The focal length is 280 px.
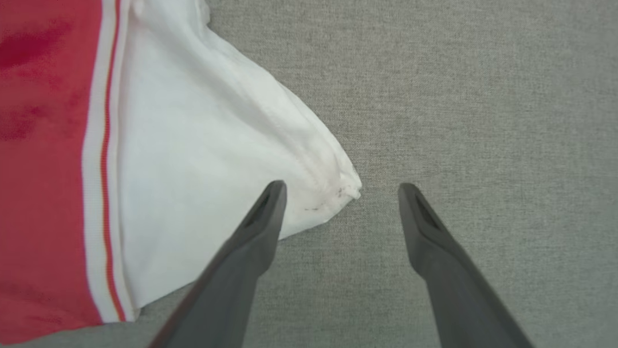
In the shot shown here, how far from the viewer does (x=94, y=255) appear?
127 millimetres

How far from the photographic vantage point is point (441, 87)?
142 mm

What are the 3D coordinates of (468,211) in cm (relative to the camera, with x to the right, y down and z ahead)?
(8.1, 1.9, 13.8)

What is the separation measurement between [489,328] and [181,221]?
0.402 ft

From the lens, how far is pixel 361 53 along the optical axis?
0.142 metres

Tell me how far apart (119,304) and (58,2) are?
140 mm

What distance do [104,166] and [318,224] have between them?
0.098 meters

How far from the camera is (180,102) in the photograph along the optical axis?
5.25 inches

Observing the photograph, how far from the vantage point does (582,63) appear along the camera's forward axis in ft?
0.491

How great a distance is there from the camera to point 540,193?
0.141 metres

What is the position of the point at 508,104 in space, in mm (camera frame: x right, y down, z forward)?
(109, -38, 144)

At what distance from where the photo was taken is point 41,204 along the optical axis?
0.414ft

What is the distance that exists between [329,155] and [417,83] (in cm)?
6.1

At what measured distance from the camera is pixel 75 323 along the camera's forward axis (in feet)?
0.426

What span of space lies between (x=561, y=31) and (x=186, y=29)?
0.208m

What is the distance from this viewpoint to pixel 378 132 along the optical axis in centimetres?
13.9

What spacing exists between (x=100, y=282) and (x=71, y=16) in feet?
0.396

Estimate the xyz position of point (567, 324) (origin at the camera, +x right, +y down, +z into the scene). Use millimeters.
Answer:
(136, 80, 136)
